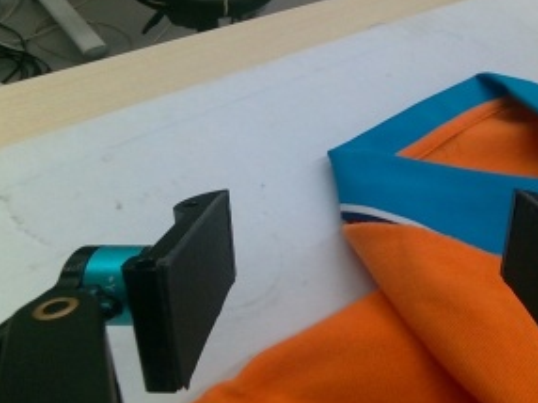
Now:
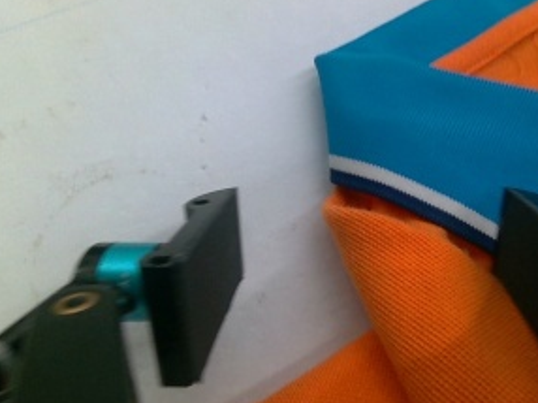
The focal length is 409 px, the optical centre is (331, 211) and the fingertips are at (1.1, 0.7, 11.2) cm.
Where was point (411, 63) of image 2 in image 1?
[383, 153]
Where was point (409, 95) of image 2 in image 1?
[384, 171]
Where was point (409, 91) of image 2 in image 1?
[384, 169]
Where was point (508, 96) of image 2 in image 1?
[441, 173]
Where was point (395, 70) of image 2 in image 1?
[376, 158]
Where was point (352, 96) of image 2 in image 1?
[352, 172]
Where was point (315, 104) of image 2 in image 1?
[329, 176]
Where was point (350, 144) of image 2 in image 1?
[352, 196]
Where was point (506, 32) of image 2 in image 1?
[439, 135]
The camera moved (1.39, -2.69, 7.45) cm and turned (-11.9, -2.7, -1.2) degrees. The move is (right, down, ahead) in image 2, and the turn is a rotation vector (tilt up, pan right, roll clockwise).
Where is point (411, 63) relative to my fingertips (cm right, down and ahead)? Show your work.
In image 1: (383, 153)
Lens distortion: small
With the camera's turn undone = (383, 153) rotated by (11.9, 2.7, 1.2) degrees = (408, 63)
Shift in x = 408 - 411 = -3 px, too small to triangulate
Estimated depth: about 11.9 cm
Right of the camera = (x - centre x) * depth / focal length = (411 - 331) * 11.9 / 409 = 2.3 cm
Down from the camera = (y - centre y) * depth / focal length = (63 - 211) * 11.9 / 409 = -4.3 cm
Offset = (right, down, depth) - fingertips = (2.3, -4.3, 11.9) - (1.1, 0.7, 11.2) = (1.2, -5.0, 0.7) cm
Is that point where the fingertips would close? no
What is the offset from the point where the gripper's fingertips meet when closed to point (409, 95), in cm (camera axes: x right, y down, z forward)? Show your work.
In image 1: (384, 171)
Lens distortion: small
With the camera's turn undone = (384, 171) rotated by (11.9, 2.7, 1.2) degrees = (408, 83)
Shift in y = 83 - 95 = -12 px
Pixels from centre = 83 - 211 = -128 px
Depth = (focal length * move down - pixels from centre * move ahead) / shift = (409 * (-2.69) - (-128) * 7.45) / (-12) = (-1100.21 - (-953.6)) / (-12) = -146.61 / (-12) = 12.2 cm
Right of the camera = (x - centre x) * depth / focal length = (409 - 331) * 12.2 / 409 = 2.3 cm
Down from the camera = (y - centre y) * depth / focal length = (95 - 211) * 12.2 / 409 = -3.5 cm
Offset = (right, down, depth) - fingertips = (2.3, -3.5, 12.2) - (1.1, 0.7, 11.2) = (1.2, -4.2, 1.0) cm
Is that point where the fingertips would close? no
